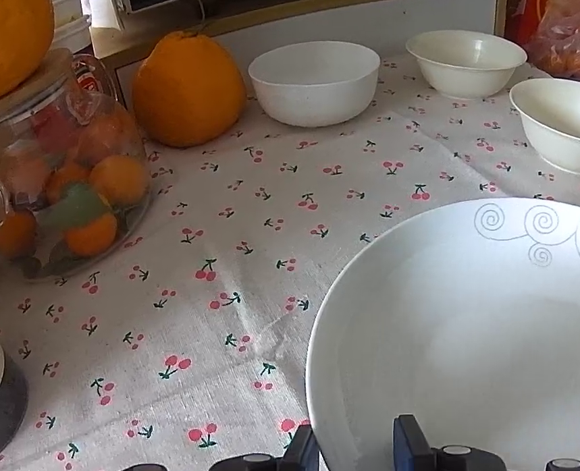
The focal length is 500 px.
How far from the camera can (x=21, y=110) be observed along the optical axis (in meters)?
0.267

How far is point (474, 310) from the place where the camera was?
0.204 m

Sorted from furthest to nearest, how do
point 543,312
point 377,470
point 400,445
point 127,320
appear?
1. point 127,320
2. point 543,312
3. point 377,470
4. point 400,445

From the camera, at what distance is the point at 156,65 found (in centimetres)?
38.5

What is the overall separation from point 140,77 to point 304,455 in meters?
0.362

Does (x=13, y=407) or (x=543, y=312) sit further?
(x=13, y=407)

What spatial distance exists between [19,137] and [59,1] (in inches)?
5.59

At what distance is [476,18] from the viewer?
0.580 m

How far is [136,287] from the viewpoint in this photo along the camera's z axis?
297 millimetres

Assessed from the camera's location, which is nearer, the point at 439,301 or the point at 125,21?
the point at 439,301

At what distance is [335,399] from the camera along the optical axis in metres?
0.162

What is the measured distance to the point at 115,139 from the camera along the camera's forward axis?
0.338 metres

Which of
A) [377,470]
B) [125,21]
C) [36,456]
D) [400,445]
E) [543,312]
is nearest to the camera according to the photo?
[400,445]

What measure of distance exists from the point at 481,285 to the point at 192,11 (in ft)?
1.416

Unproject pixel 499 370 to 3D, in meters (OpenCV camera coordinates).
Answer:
(0.085, 0.054, 0.186)

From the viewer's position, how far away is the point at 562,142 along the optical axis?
0.315m

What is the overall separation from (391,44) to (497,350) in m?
0.458

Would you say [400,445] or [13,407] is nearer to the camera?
[400,445]

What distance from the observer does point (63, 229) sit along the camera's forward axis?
30.3 cm

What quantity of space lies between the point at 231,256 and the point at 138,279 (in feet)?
0.198

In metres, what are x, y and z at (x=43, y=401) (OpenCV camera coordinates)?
(-0.140, 0.085, 0.245)

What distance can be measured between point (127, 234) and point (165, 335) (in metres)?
0.099

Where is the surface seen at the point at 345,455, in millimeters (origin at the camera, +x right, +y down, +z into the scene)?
(16, 67, 143)
